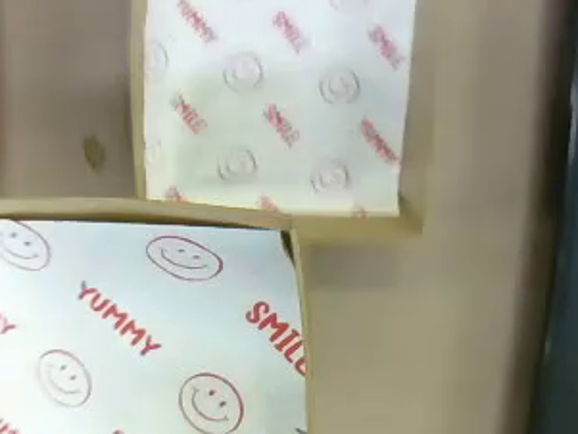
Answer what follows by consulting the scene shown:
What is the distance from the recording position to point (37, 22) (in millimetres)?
323

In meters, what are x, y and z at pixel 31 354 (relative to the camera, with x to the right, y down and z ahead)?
(-0.063, 0.032, 0.159)

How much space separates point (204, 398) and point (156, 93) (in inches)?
8.04

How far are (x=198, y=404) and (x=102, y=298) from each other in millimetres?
32

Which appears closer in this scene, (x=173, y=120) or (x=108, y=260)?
(x=108, y=260)

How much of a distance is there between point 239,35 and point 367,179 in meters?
0.09

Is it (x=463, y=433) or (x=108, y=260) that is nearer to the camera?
(x=108, y=260)

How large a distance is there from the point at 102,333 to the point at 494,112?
23.5cm

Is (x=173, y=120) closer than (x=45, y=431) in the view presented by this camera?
No

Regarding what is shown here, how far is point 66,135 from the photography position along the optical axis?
337 millimetres

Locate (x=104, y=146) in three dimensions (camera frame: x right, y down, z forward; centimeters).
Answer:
(-9.1, -3.6, 33.8)

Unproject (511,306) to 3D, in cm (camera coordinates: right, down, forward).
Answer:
(11.6, 4.5, 34.9)

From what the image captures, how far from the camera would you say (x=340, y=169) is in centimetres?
33.3

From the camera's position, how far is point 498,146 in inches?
12.96

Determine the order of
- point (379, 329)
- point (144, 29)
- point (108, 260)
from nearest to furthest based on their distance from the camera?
1. point (108, 260)
2. point (144, 29)
3. point (379, 329)

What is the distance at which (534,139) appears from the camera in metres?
0.33

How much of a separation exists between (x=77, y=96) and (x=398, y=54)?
15.5 centimetres

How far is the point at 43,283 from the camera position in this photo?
155 mm

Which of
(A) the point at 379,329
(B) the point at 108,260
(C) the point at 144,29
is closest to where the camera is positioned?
(B) the point at 108,260

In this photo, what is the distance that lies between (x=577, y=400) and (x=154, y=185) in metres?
0.25

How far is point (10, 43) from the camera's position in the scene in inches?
12.83

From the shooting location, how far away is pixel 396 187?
33.5cm

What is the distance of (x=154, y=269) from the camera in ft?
0.49
